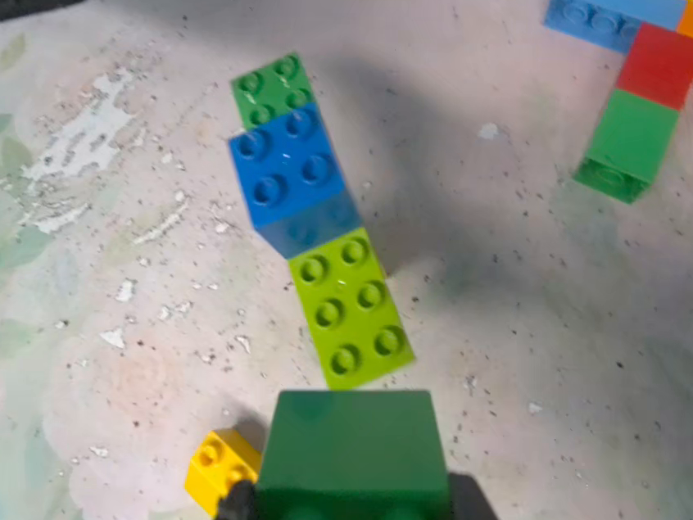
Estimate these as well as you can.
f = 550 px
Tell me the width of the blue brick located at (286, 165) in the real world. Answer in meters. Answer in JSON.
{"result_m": 0.032}

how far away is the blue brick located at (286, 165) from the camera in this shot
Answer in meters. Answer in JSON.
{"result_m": 0.180}

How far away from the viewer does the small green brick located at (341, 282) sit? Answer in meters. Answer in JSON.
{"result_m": 0.189}

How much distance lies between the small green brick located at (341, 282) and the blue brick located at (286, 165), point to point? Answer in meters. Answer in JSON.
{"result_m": 0.042}

